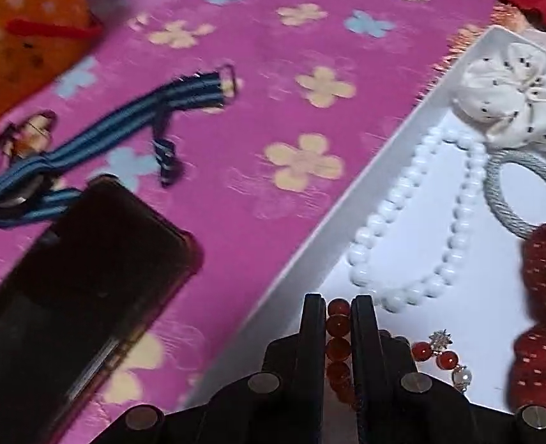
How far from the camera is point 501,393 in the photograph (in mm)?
133

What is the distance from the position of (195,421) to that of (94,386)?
9.5 centimetres

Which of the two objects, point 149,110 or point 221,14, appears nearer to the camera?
point 149,110

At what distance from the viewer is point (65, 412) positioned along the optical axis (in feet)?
0.45

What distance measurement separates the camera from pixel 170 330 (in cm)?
16.1

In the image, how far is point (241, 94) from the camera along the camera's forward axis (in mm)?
238

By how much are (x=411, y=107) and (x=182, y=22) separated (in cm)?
20.0

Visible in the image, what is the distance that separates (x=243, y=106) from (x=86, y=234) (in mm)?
118

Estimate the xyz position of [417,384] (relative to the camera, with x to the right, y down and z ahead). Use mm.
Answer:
(29, 35, 74)

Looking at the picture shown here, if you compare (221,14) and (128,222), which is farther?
(221,14)

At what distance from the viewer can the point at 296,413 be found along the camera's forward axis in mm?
75

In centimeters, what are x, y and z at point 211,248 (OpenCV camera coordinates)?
(-2.9, 1.2, 18.2)

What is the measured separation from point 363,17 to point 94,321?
0.29 metres

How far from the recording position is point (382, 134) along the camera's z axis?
0.22 meters

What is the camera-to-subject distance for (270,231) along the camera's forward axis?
18.5 cm

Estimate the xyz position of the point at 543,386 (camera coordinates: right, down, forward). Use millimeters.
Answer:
(99, 64, 112)

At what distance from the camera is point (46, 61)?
243 mm

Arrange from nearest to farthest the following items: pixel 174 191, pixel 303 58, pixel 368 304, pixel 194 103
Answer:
pixel 368 304 < pixel 174 191 < pixel 194 103 < pixel 303 58

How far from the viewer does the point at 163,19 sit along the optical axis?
0.967ft

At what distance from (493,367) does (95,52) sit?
0.33 metres

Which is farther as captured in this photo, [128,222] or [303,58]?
[303,58]

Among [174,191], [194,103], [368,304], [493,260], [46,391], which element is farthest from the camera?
[194,103]

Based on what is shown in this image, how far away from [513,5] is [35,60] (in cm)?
45.2
